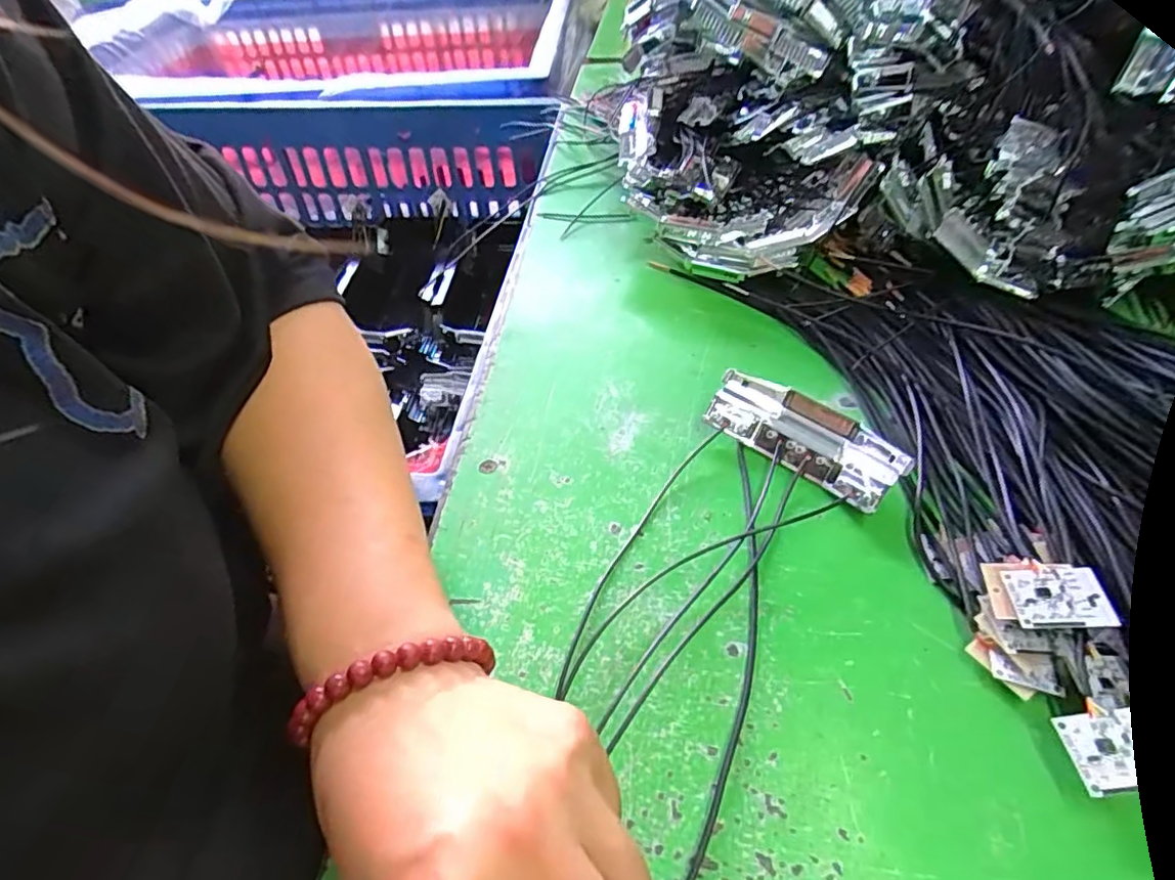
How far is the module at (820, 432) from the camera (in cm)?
32.2
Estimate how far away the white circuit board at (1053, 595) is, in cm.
24.6
